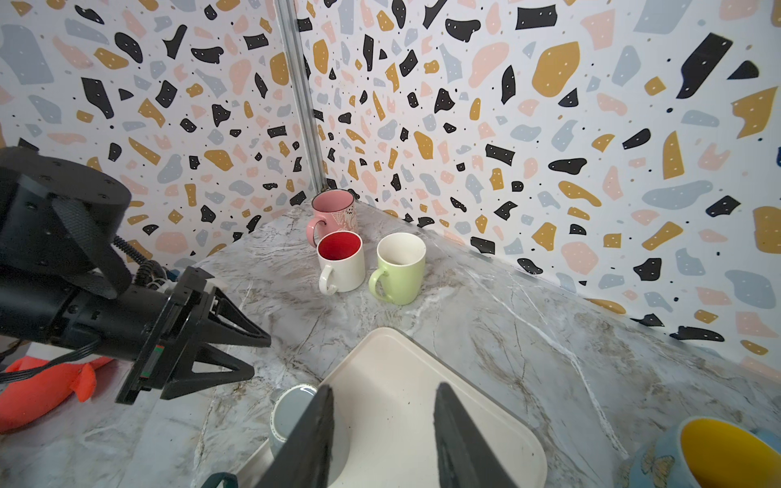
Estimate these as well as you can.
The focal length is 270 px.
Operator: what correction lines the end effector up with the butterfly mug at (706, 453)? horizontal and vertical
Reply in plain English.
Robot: 30.1 centimeters right and 19.2 centimeters down to line up with the butterfly mug at (706, 453).
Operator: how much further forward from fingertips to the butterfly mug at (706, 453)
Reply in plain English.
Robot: About 8.8 centimeters.
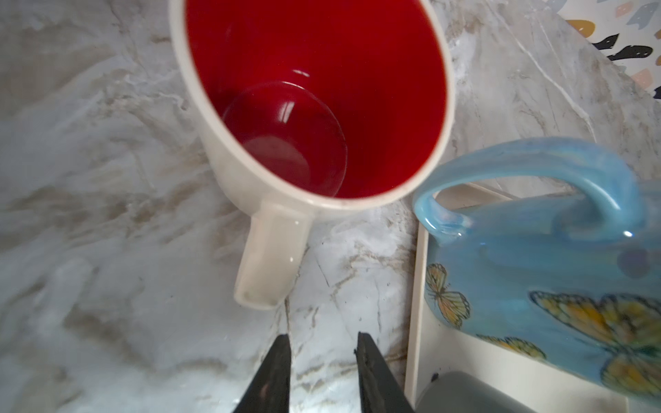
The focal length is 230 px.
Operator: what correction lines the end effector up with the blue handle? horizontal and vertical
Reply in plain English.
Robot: 8.2 centimeters right and 6.8 centimeters up to line up with the blue handle.
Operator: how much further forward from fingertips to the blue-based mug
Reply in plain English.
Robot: About 1.3 centimeters.
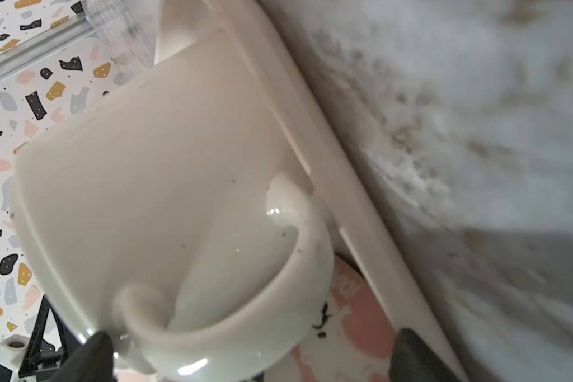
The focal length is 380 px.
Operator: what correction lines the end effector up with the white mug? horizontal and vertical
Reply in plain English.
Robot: 2.4 centimeters left and 3.0 centimeters up to line up with the white mug.
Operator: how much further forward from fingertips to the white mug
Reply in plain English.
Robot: About 1.7 centimeters.
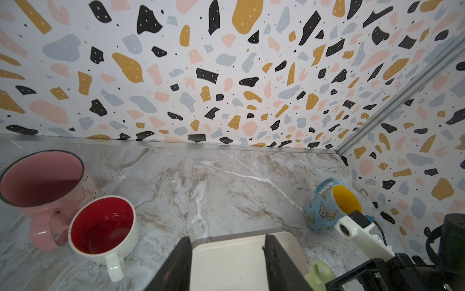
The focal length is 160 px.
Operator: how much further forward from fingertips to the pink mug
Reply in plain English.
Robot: About 15.4 centimeters.
